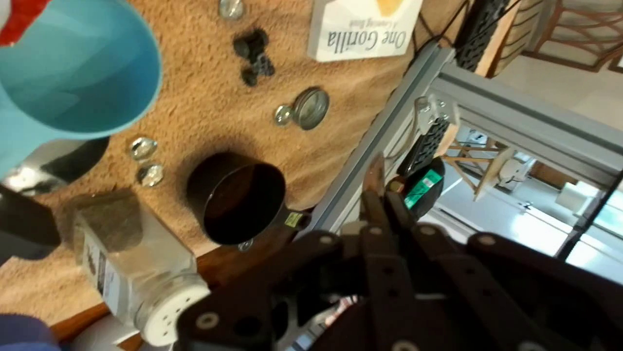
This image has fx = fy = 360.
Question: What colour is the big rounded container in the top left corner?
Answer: It is light blue.

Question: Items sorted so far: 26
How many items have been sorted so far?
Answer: 26 items

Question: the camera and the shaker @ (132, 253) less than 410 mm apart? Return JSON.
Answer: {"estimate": true}

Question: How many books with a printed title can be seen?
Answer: There is one, near the top of the picture.

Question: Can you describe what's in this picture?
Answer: A gripper reaches in over a tan cloth surface holding a blue container, a dark cup, a clear shaker with a white lid, a small book and several shiny round objects, with a metal frame and part of a room behind.

